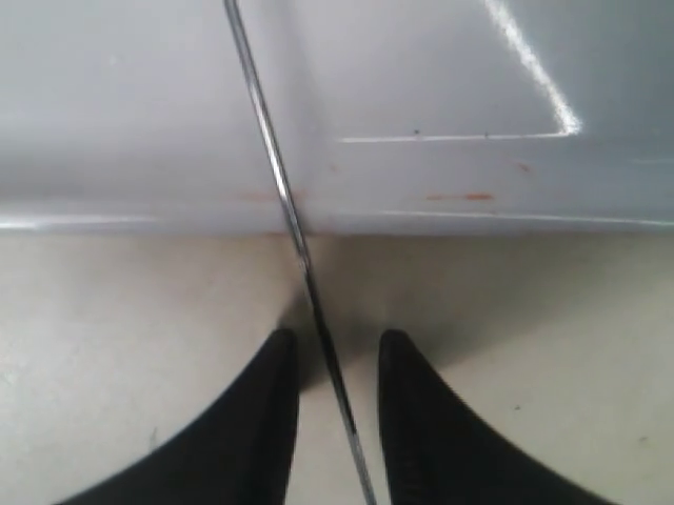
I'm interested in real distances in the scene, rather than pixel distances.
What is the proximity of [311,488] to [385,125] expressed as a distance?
0.093 m

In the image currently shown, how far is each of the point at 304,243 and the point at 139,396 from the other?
53 millimetres

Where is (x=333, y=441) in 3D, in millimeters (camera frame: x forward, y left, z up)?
(130, 0, -53)

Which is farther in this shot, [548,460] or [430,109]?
[548,460]

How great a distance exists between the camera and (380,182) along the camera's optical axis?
4.43 inches

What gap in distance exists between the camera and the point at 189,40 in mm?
102

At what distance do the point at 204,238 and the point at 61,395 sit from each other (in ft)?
0.165

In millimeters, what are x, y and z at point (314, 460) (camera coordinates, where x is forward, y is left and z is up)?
(131, 5, -58)

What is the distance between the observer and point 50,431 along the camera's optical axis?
12.3cm

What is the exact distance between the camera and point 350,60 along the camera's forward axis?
10.6 centimetres

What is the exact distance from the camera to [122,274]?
0.114 metres

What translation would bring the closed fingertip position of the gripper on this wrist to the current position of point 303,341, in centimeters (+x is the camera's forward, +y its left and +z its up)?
(0.3, 0.9, 0.5)

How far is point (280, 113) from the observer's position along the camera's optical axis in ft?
0.353

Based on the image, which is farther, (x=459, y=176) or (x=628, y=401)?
(x=628, y=401)

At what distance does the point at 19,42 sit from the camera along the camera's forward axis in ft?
0.321

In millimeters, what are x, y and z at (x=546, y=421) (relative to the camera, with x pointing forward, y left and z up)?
(135, -55, -50)

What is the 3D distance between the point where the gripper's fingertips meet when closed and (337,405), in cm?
1.4

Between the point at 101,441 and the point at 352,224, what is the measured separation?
7.9cm

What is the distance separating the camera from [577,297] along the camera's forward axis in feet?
0.415

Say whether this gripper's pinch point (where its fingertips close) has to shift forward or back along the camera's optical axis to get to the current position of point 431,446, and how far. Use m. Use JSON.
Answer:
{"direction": "back", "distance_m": 0.047}

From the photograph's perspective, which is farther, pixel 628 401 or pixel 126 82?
pixel 628 401

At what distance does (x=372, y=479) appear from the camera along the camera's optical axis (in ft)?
0.441

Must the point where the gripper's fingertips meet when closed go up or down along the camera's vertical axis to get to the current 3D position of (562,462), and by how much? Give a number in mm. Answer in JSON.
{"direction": "down", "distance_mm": 30}

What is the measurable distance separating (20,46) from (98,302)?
5.4 centimetres
